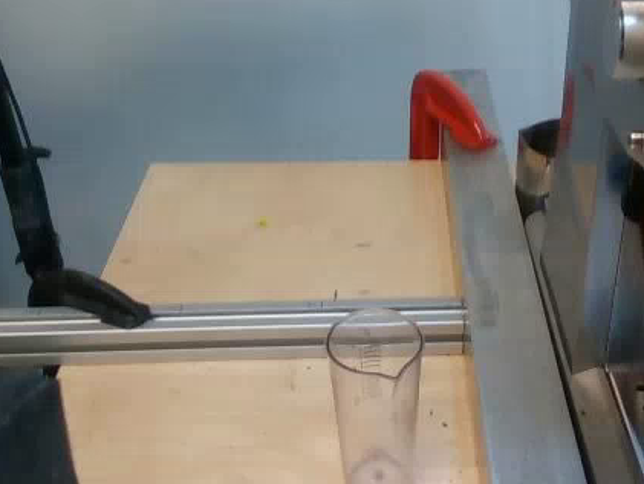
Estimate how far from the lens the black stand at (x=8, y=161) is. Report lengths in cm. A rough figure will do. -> Estimated at 98 cm.
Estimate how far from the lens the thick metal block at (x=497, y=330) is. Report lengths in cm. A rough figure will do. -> Estimated at 57 cm.
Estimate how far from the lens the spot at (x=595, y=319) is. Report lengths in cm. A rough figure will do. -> Estimated at 52 cm.
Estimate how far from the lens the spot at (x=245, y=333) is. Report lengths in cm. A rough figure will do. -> Estimated at 64 cm.
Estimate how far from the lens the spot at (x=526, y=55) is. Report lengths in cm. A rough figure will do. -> Estimated at 117 cm.
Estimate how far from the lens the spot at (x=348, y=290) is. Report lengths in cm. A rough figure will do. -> Estimated at 69 cm.
